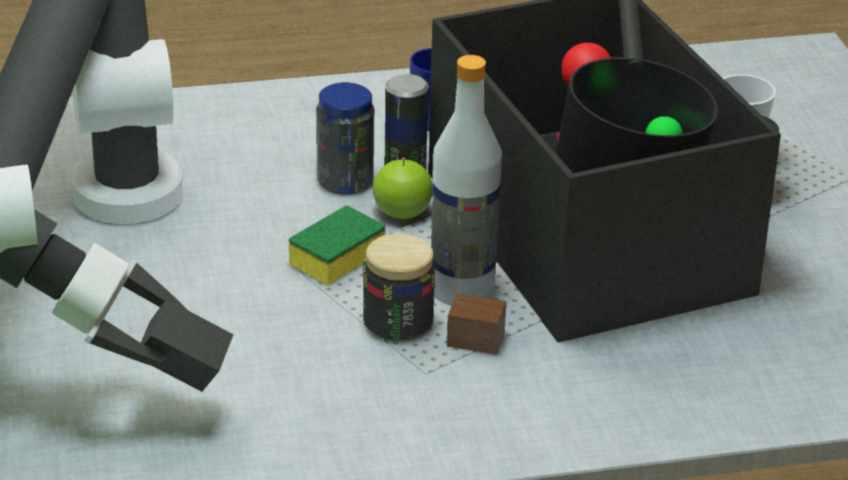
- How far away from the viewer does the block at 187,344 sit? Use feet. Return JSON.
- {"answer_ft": 7.2}
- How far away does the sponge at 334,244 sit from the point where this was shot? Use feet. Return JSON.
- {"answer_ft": 8.1}
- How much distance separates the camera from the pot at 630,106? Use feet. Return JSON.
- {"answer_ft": 8.2}
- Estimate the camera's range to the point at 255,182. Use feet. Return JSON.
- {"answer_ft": 8.7}
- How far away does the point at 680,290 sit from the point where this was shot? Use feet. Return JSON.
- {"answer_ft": 8.0}
